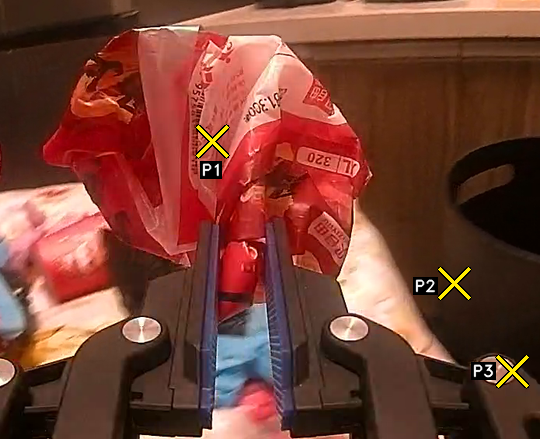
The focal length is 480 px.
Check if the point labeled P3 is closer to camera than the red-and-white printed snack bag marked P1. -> Yes
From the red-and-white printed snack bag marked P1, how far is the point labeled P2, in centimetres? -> About 26.1 cm
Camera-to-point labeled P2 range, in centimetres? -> About 33.0 cm
